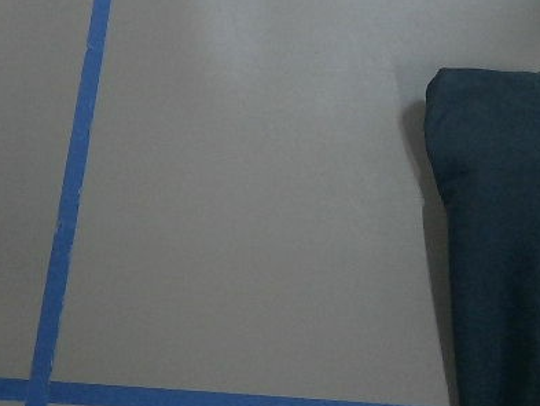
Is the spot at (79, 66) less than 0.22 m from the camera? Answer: no
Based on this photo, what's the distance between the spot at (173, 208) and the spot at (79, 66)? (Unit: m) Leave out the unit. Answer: 0.098
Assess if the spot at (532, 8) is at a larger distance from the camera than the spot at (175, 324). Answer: yes
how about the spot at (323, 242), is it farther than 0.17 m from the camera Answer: yes
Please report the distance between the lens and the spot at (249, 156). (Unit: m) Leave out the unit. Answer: 0.371
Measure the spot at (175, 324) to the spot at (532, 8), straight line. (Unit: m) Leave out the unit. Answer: 0.350
